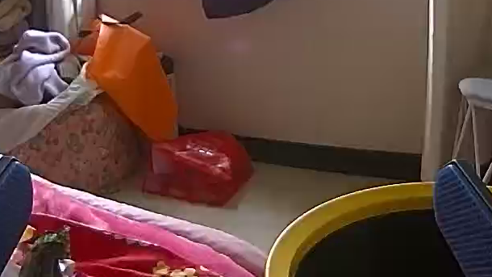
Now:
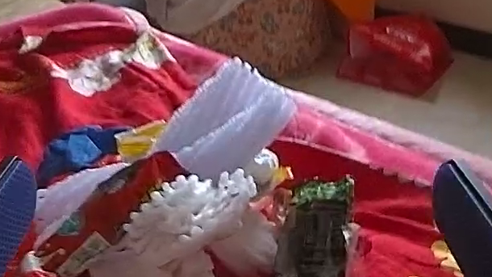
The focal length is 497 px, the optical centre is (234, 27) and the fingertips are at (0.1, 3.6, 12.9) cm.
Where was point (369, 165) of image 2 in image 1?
[104, 231]
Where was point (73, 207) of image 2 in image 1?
out of view
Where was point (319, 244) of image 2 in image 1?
[45, 274]
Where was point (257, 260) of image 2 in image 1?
out of view
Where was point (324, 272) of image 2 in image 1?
out of view
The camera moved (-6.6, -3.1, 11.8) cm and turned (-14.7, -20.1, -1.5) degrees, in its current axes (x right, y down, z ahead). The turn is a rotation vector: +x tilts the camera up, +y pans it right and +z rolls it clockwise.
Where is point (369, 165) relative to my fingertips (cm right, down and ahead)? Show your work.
In image 1: (104, 231)
Lens distortion: too large to triangulate
Depth ~ 35.0 cm
Right of the camera ~ 10.1 cm
Down from the camera ~ 10.2 cm
Offset = (right, down, depth) - fingertips = (10.1, 10.2, 35.0) - (0.1, 3.6, 12.9) = (10.0, 6.6, 22.1) cm
Between the fingers? no
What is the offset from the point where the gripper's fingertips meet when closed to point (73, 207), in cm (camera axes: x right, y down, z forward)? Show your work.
In image 1: out of view, so can't triangulate
Depth ~ 20.8 cm
Right of the camera ~ -7.4 cm
Down from the camera ~ 8.2 cm
Offset = (right, down, depth) - fingertips = (-7.4, 8.2, 20.8) - (0.1, 3.6, 12.9) = (-7.5, 4.6, 7.9) cm
Between the fingers? no
